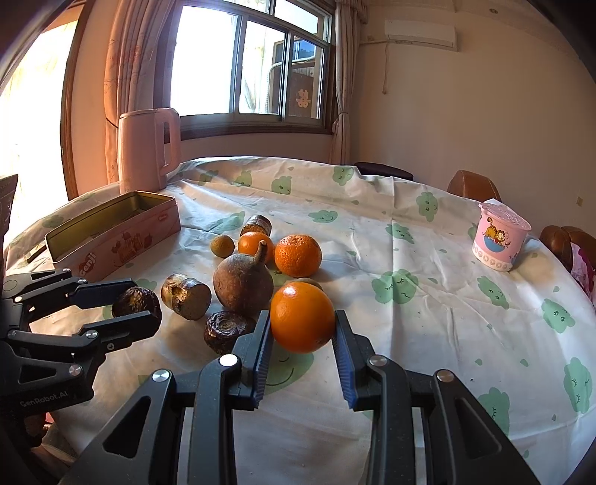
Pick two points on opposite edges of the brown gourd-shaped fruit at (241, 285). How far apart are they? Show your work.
Physical size ~ 4.3 cm
Edge pixels: (217, 297), (269, 272)
Size in the image = sqrt((269 - 217)**2 + (297 - 272)**2) = 58 px
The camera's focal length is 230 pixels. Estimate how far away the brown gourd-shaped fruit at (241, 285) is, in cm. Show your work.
Depth = focal length * physical size / size in the image = 230 * 4.3 / 58 = 17.1 cm
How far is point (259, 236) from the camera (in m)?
0.230
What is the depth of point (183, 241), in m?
0.270
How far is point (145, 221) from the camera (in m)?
0.239
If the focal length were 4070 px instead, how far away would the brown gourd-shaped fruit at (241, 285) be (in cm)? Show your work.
Depth = focal length * physical size / size in the image = 4070 * 4.3 / 58 = 301.7 cm
